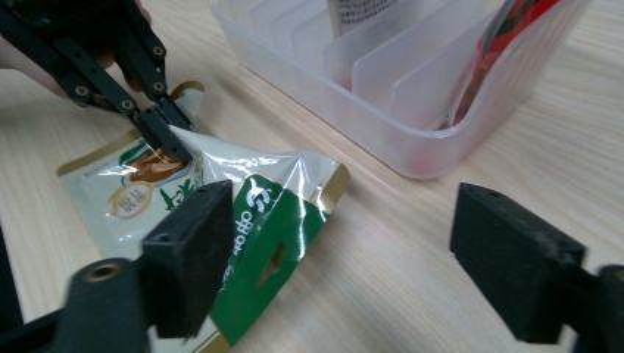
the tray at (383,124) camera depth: 16.4 cm
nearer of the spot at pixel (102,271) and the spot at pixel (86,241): the spot at pixel (102,271)
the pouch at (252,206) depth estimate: 17.3 cm
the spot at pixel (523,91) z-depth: 19.2 cm
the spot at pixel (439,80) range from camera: 15.9 cm
